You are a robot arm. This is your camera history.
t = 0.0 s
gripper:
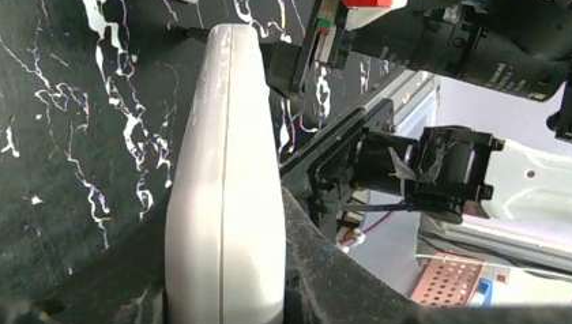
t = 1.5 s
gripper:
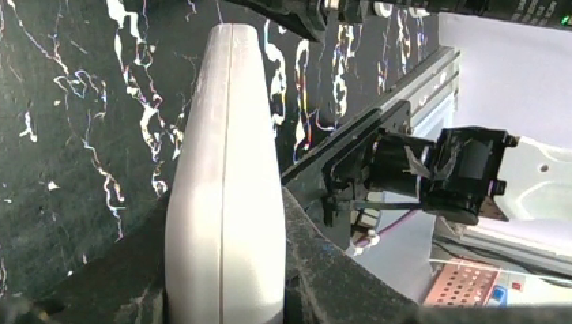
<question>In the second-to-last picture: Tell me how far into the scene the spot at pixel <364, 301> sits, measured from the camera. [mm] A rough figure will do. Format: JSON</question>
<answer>{"result_mm": 77}</answer>
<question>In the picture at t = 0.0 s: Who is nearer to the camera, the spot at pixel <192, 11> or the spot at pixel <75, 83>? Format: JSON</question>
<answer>{"result": "spot at pixel <75, 83>"}</answer>
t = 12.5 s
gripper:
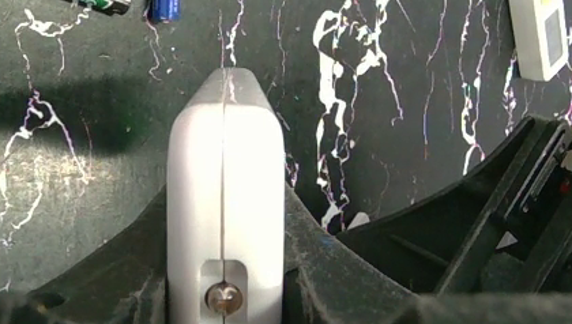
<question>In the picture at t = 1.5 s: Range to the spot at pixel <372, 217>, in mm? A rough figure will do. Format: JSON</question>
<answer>{"result_mm": 670}</answer>
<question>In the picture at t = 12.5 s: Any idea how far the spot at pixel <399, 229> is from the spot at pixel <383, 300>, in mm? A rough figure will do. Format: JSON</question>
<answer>{"result_mm": 217}</answer>
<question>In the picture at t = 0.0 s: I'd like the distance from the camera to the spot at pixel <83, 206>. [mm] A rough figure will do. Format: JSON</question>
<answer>{"result_mm": 323}</answer>
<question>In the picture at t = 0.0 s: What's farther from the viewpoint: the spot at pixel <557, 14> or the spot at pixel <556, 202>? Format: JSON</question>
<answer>{"result": "spot at pixel <556, 202>"}</answer>
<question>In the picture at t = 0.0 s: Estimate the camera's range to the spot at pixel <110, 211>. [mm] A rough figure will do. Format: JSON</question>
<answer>{"result_mm": 341}</answer>
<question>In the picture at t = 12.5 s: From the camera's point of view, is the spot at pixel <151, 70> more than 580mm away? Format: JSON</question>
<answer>{"result": false}</answer>
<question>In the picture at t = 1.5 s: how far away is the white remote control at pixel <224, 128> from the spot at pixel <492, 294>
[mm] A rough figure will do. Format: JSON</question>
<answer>{"result_mm": 900}</answer>
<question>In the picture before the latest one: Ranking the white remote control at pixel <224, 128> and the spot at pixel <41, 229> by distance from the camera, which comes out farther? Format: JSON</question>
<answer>{"result": "spot at pixel <41, 229>"}</answer>
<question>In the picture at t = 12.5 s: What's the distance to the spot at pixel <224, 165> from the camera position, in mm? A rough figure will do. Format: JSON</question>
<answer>{"result_mm": 83}</answer>
